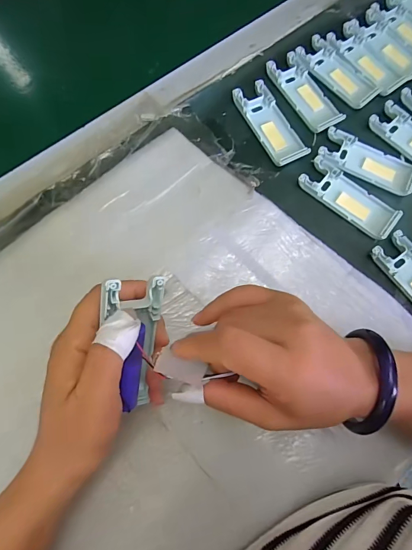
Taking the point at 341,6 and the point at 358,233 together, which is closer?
the point at 358,233

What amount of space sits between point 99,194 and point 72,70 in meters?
0.932

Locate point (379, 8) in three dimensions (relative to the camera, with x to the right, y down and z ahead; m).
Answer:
(0.215, -0.331, 0.436)

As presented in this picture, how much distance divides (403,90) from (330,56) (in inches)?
3.70

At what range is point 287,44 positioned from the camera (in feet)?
1.364

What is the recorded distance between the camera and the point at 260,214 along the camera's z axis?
34.2cm

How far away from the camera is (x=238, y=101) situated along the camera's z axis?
15.36 inches

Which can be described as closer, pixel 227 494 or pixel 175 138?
pixel 227 494

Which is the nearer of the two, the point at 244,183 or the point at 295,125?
the point at 244,183

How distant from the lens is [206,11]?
3.258ft

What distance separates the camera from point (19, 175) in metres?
0.348

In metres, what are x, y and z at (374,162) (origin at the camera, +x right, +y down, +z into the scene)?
(0.183, -0.122, 0.380)

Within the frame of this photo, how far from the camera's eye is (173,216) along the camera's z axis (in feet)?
1.121

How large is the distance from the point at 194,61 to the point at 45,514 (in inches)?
17.50

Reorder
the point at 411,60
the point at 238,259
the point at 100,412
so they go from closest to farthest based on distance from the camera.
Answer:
the point at 100,412 < the point at 238,259 < the point at 411,60

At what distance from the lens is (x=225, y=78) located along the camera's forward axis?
1.316ft

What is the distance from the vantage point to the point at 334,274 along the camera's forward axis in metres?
0.333

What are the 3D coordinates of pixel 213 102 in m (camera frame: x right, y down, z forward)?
(0.008, -0.193, 0.392)

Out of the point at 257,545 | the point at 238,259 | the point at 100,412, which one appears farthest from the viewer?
the point at 238,259

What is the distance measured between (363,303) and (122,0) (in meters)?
1.097

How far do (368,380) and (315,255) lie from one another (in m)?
0.143

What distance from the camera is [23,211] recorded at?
0.338 meters

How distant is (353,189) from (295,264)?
11.2cm
